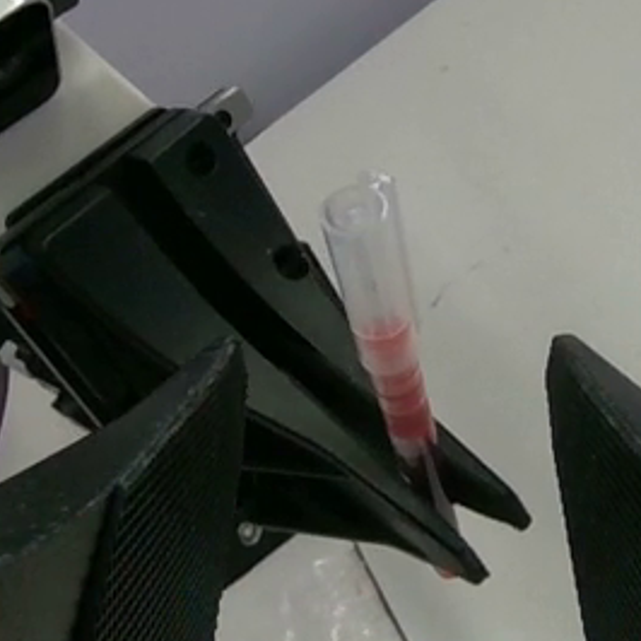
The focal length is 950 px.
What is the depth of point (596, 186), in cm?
59.6
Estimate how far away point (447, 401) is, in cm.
54.9
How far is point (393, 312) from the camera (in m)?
0.16
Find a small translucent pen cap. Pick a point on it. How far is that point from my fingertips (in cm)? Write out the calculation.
Where the fingertips would meet: at (398, 334), depth ≈ 14.9 cm
Small translucent pen cap: at (365, 222), depth ≈ 15.1 cm
Forward = object depth − fingertip depth = 15.1 − 14.9 = 0.2 cm
Right of the fingertips ≈ -0.5 cm
Down from the fingertips ≈ -1.7 cm
Straight-line distance = √(forward² + right² + down²) = √(0.2² + (-0.5)² + (-1.7)²) = 1.8 cm
